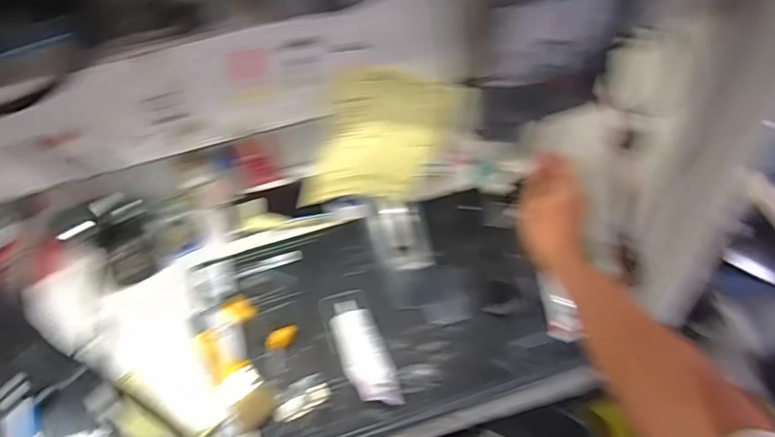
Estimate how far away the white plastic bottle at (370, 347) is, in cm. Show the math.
Edges: (339, 302), (386, 404)
Real span ~ 15.8 cm
Span in the image = sqrt((386 - 339)**2 + (404 - 302)**2) = 112 px
Focal length ~ 520 px
Distance from the camera = focal length * real span / span in the image = 520 * 15.8 / 112 = 73.4 cm
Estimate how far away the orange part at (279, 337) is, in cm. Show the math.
Edges: (264, 343), (298, 332)
Real span ~ 5.1 cm
Span in the image = sqrt((298 - 264)**2 + (343 - 332)**2) = 36 px
Distance from the camera = focal length * real span / span in the image = 520 * 5.1 / 36 = 73.7 cm
